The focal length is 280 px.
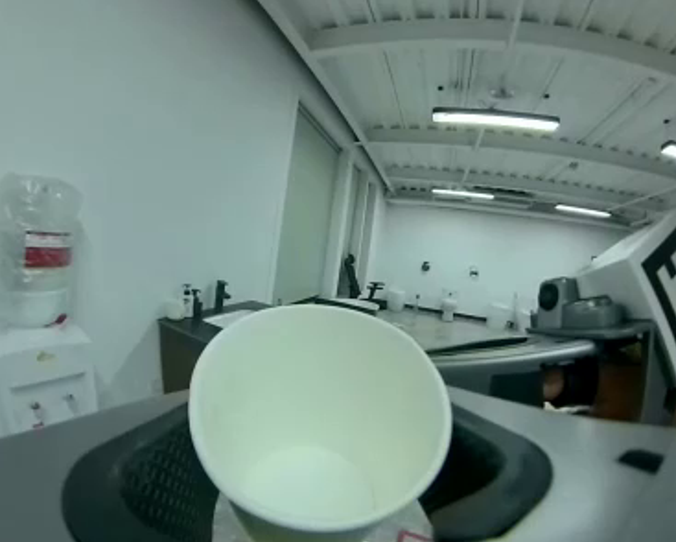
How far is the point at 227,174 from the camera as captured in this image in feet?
4.927

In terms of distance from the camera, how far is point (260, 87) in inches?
63.65

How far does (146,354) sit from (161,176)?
0.867 metres

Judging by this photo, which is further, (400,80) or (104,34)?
(400,80)

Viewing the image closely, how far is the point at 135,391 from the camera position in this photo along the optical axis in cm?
109.0

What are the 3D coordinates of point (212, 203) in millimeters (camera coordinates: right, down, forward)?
(-702, -379, 1440)

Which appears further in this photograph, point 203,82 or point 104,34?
point 203,82

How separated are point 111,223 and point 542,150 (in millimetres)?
4117

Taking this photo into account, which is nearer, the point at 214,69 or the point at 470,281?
the point at 214,69

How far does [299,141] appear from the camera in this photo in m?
2.549

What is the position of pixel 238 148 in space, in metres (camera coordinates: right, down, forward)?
(-0.603, -0.755, 1.546)

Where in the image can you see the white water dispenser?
[37,327]

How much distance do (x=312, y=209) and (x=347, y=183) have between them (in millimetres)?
830

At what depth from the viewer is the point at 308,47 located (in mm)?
1726

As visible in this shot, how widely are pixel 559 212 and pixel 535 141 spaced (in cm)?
238.6

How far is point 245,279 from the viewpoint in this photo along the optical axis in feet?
6.043

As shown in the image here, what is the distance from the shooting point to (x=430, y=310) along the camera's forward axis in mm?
5417

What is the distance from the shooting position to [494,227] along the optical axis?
491.2 centimetres

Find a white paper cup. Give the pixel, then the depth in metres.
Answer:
(319, 426), 0.083 metres
